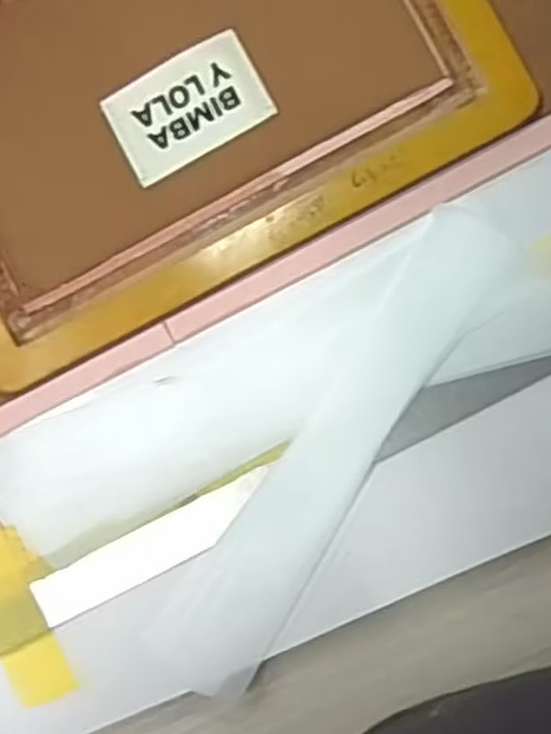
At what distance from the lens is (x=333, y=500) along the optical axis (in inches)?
12.16

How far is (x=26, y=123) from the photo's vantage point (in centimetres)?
32.7

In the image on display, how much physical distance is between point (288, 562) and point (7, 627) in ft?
0.370

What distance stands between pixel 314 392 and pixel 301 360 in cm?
1.3

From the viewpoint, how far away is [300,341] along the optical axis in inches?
12.29

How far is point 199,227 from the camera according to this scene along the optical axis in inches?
12.48

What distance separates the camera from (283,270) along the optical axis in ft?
1.029

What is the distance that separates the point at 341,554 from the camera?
309mm

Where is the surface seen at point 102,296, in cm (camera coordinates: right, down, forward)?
(-6.7, -2.7, 31.8)

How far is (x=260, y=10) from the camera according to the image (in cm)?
32.3

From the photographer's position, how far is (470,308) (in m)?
0.307

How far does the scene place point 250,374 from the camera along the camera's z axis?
31.3 centimetres

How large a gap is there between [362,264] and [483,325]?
1.94 inches

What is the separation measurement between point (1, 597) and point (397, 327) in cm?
18.5

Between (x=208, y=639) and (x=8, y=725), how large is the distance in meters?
0.087

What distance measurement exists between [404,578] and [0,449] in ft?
0.536

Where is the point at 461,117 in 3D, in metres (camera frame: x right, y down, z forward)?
(0.068, -0.091, 0.311)

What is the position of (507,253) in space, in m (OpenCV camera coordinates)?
(0.084, -0.041, 0.306)
